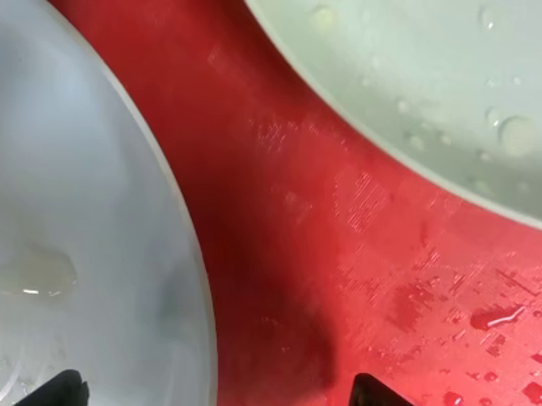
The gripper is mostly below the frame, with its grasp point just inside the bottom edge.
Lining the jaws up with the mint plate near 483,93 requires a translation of 2.1 inches right and 2.4 inches up.
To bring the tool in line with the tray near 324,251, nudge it right.
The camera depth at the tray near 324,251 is 4.0 inches.
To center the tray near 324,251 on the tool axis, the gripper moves 1.0 inches right and 1.0 inches up.
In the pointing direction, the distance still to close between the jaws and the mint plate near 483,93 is 0.7 inches.
